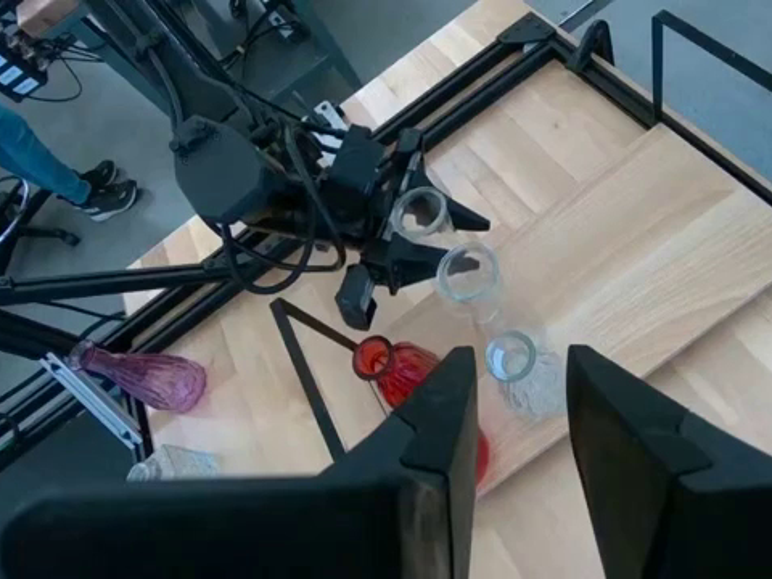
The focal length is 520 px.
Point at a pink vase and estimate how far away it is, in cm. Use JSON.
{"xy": [163, 378], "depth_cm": 63.2}
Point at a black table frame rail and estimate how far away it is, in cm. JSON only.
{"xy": [531, 39], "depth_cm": 71.2}
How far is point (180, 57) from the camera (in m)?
0.421
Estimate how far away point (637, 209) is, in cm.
51.1
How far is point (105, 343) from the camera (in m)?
0.711
